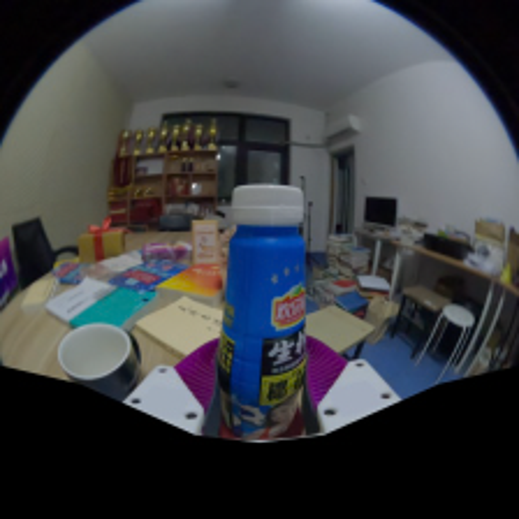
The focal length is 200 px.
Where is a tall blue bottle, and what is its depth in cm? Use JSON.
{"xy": [265, 302], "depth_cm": 8.4}
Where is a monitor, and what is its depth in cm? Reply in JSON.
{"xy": [383, 212], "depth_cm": 217.4}
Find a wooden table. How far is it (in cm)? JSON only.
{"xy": [151, 346], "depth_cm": 25.3}
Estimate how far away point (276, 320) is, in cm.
8.5
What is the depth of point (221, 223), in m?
3.152
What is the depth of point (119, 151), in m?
2.344
